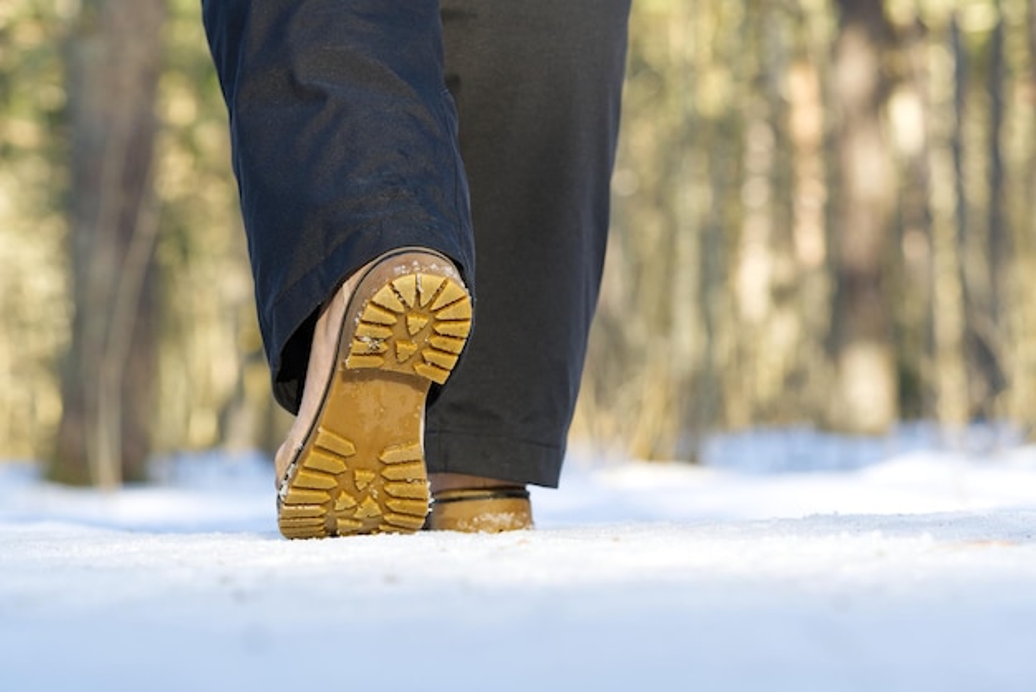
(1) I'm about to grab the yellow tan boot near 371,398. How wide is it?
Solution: around 9.3 centimetres
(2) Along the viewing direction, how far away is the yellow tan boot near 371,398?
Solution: around 174.2 centimetres
